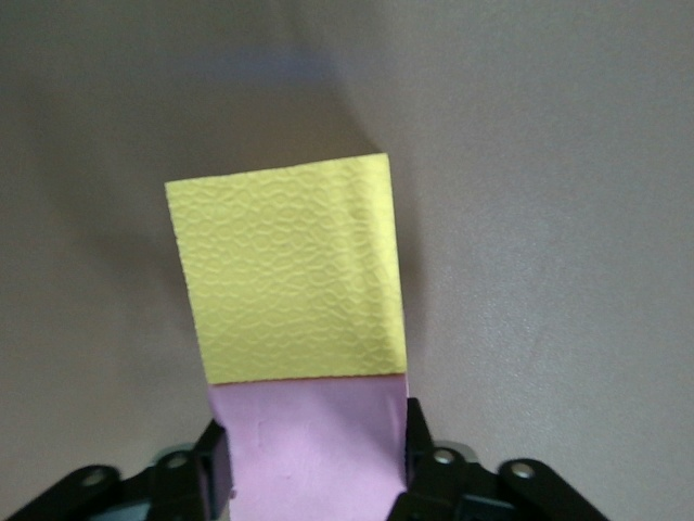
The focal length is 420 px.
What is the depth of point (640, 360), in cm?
17.5
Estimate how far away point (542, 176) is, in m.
0.162
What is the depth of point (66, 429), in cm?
21.0
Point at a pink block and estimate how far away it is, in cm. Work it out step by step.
Pixel: (317, 444)
Endpoints: (232, 454), (404, 447)
Apparent size = √((404 − 232)² + (454 − 447)²) = 172 px
Actual size ≈ 5.3 cm
Distance from the camera = focal length × actual size / apparent size = 420 × 5.3 / 172 = 12.9 cm
